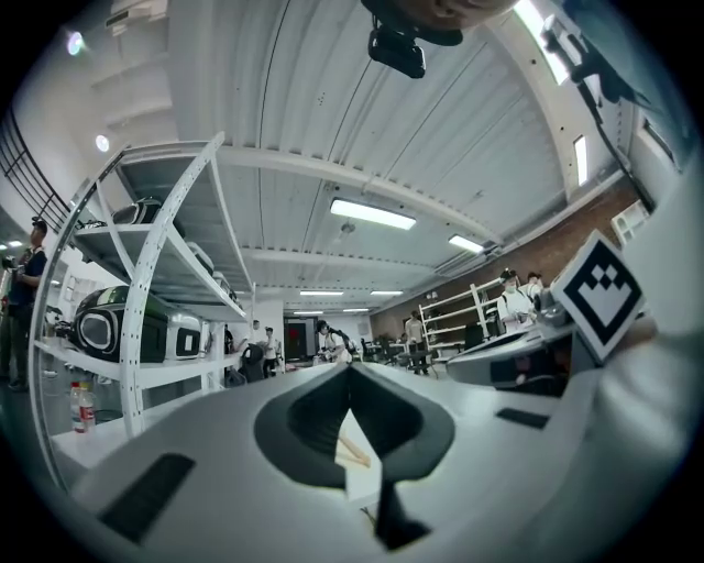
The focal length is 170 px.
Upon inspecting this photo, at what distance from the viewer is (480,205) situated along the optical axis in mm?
2288

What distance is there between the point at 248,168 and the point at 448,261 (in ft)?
15.926

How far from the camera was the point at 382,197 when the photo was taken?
2.124 meters

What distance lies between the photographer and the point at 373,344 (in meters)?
5.722

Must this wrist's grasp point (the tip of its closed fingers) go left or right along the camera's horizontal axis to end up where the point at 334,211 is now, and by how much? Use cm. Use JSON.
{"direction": "left", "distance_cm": 19.1}

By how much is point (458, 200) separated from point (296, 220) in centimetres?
253.8

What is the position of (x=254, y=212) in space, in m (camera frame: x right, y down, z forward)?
(-1.340, -0.976, 2.033)

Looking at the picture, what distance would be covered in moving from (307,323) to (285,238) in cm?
363.6

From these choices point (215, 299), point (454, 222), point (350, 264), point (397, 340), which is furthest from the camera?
point (397, 340)

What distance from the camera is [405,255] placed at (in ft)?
12.568

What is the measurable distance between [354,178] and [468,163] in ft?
4.955

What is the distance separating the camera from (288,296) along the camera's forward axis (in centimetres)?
489.1

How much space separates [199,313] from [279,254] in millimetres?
1866

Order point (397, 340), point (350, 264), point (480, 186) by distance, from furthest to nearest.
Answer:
1. point (397, 340)
2. point (350, 264)
3. point (480, 186)

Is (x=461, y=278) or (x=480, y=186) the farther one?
(x=461, y=278)

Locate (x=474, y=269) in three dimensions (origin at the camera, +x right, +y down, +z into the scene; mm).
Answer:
(3503, -362, 4085)

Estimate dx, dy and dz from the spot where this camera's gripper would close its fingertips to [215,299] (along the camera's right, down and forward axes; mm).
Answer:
(-968, 67, 875)

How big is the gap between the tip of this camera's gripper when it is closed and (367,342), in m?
5.972

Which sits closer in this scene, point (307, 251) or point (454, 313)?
point (307, 251)

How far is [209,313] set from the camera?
130.9cm

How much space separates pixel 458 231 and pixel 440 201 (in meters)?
1.171

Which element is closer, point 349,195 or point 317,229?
point 349,195

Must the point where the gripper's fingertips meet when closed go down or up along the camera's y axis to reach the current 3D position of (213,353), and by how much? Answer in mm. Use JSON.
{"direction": "down", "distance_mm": 825}

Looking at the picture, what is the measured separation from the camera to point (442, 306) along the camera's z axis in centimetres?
480.2

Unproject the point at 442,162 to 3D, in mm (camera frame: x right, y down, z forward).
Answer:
(1117, -1471, 1616)

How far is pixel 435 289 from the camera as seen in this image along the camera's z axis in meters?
5.124

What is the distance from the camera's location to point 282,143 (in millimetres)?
1276
